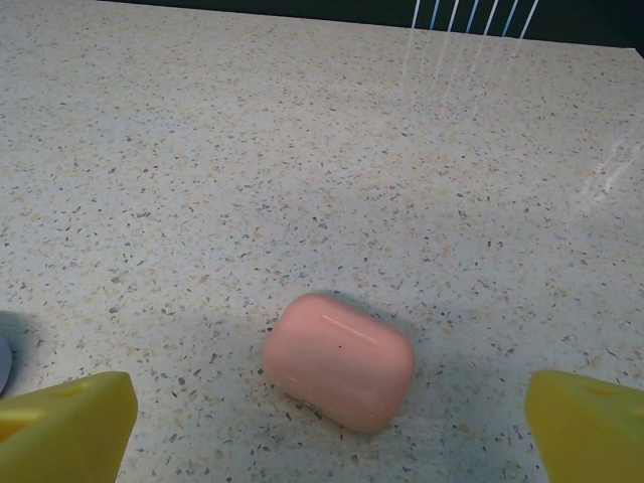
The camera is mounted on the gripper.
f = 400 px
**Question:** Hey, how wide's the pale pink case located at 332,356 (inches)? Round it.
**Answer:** ~2 inches

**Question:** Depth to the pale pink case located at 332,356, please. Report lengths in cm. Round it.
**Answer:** ~15 centimetres

